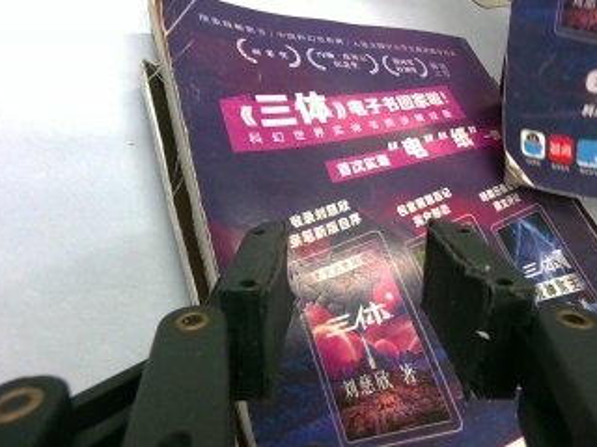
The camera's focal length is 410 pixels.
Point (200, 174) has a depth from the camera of 14 cm.
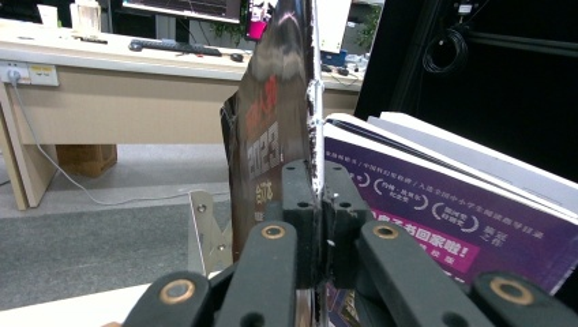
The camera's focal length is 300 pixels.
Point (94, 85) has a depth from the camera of 122 cm.
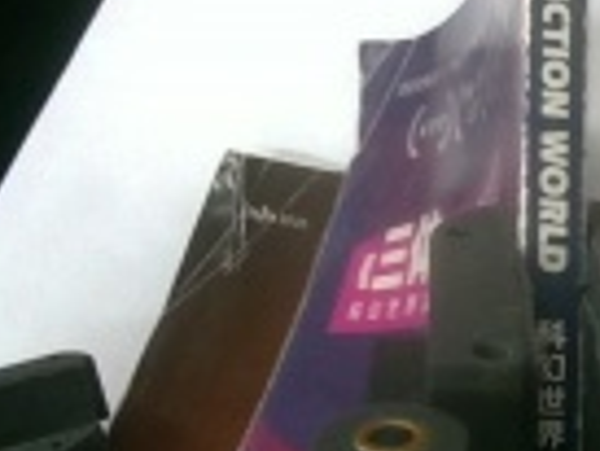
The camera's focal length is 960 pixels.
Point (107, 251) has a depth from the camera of 39 cm.
